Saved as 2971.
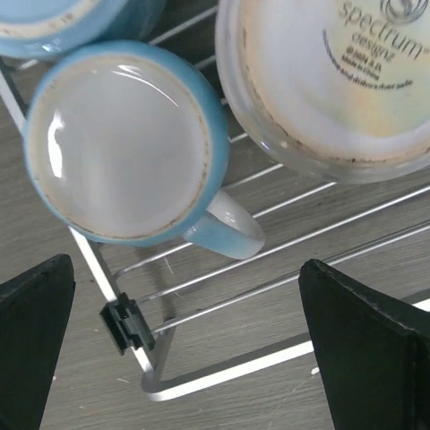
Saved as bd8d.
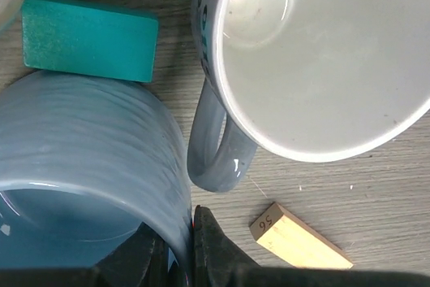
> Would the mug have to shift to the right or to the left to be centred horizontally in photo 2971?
Left
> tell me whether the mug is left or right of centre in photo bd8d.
Right
